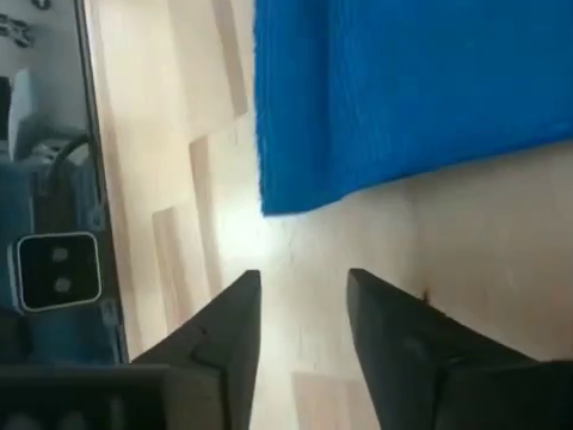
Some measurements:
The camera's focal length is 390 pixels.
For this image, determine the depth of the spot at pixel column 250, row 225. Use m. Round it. 0.15
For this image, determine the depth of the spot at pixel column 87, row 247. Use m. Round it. 0.24
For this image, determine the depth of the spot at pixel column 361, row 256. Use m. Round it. 0.12
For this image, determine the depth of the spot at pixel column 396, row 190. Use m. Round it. 0.11
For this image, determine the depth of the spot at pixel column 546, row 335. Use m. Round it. 0.09
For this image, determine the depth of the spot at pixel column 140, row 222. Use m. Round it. 0.22
